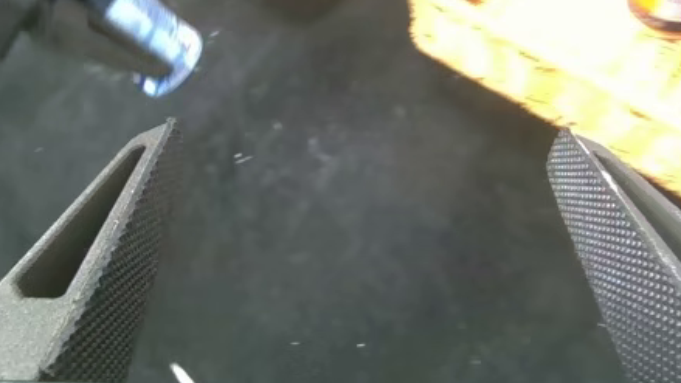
Work out whether the spot at (75, 166) or the jar at (146, 30) is the more distant one. -> The spot at (75, 166).
Find the distance between the spot at (447, 58) and the camera. Measure in metres. -> About 0.343 m.
I want the depth gap: how far behind the spot at (379, 67) is the spot at (41, 106)? Measure in metres. -> About 0.073 m.
If you measured straight from the spot at (75, 166) to the spot at (447, 58) with a ruler, what would you get? Measure in metres. -> About 0.304 m.
camera distance: the spot at (636, 37) less than the spot at (374, 3)? -> Yes.
What distance separates the spot at (408, 362) from the camera? Measure in metres. -> About 0.293 m.
